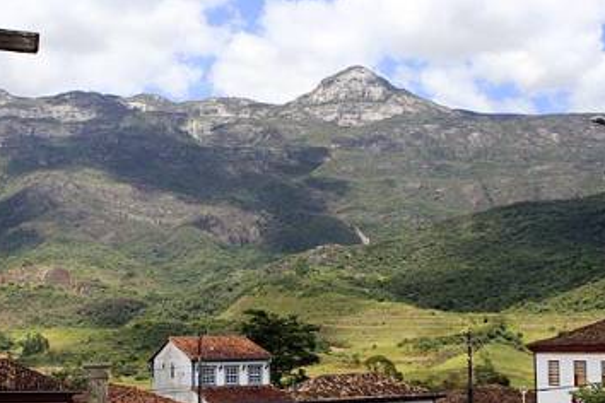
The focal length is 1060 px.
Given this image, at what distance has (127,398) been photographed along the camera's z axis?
5174 cm

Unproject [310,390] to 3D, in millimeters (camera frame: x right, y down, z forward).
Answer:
(395, 9884, 55076)

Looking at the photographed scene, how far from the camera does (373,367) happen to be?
69989 millimetres

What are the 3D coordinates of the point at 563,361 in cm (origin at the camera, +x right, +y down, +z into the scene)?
(1118, 691, 4642)

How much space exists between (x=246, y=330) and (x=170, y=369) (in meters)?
7.86

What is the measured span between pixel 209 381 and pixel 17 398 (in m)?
15.1

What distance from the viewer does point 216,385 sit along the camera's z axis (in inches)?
2250

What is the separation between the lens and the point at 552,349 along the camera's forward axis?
154 feet

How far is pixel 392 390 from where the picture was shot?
181ft

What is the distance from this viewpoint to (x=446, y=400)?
59.6 m

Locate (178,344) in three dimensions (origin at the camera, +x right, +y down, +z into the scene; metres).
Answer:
(-7.04, 8.12, 59.41)

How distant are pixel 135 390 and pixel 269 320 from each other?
15726 millimetres

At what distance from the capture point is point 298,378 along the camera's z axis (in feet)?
215

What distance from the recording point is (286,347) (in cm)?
6716

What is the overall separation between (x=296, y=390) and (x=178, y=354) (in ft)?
24.7

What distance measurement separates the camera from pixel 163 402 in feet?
172

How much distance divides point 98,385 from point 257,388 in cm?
2964
